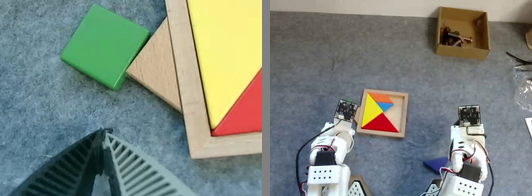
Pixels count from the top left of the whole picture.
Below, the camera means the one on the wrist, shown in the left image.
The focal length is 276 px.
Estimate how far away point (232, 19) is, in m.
0.130
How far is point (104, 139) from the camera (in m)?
0.126
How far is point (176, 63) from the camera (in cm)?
13.6
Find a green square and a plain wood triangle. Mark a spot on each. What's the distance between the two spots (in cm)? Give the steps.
Green square: at (104, 46), depth: about 14.5 cm
Plain wood triangle: at (156, 65), depth: about 13.8 cm
Gap across the image: about 2.8 cm
Depth gap = 14.5 - 13.8 = 0.7 cm
Distance = sqrt(gap across the image^2 + depth gap^2) = sqrt(2.8^2 + 0.7^2) = 2.9 cm
